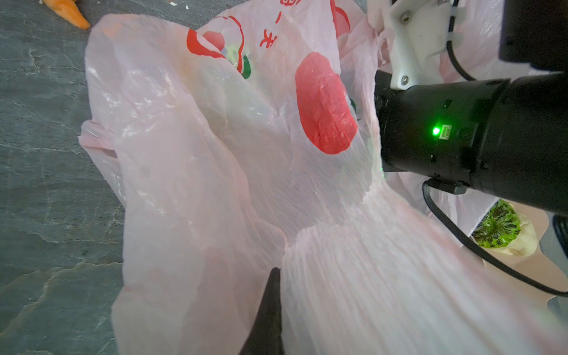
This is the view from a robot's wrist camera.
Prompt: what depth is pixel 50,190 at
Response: The depth is 0.146 m.

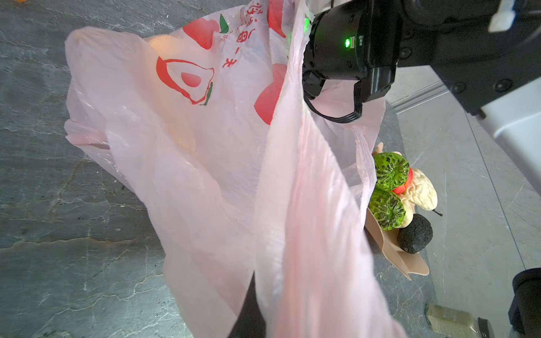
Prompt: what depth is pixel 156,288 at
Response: The depth is 0.171 m.

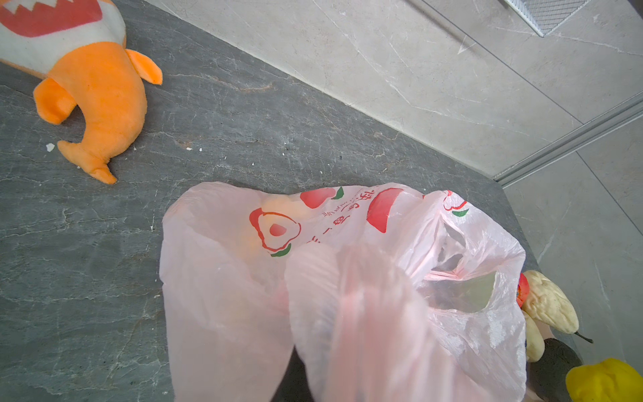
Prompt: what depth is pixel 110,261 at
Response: The depth is 0.220 m.

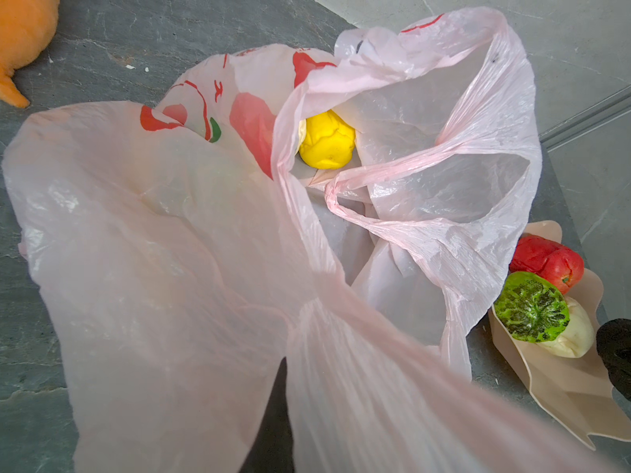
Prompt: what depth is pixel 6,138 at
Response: The depth is 0.179 m.

